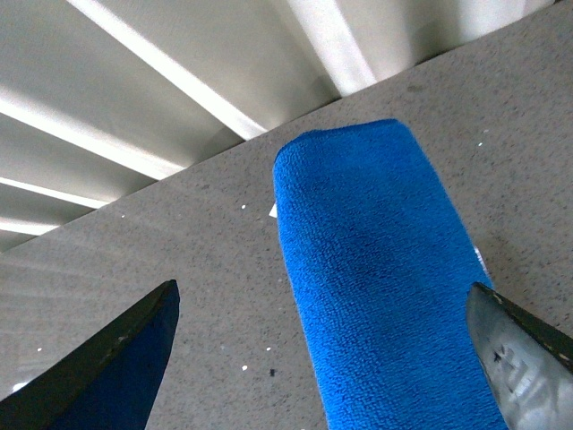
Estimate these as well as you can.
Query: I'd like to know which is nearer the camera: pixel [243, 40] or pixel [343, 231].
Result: pixel [343, 231]
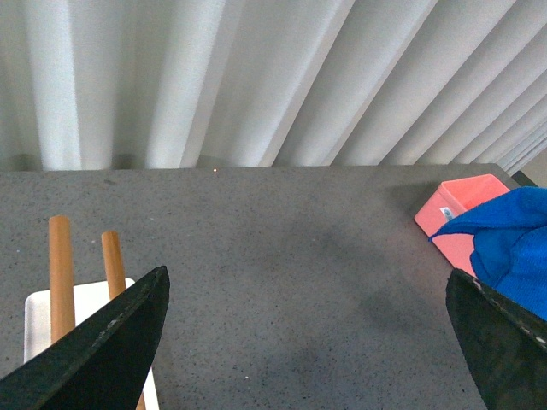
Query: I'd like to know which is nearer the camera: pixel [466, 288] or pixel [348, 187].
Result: pixel [466, 288]
